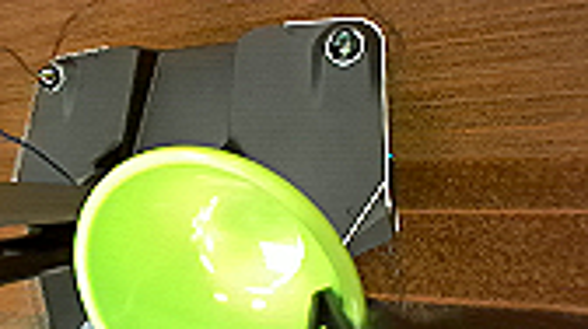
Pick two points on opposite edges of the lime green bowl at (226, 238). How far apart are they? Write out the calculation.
Actual size ≈ 10.3 cm
Edges: (78, 238), (337, 238)
Size in pixels = 337 − 78 = 259 px
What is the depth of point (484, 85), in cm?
65.6
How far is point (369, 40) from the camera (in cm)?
43.9
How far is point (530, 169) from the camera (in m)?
0.622
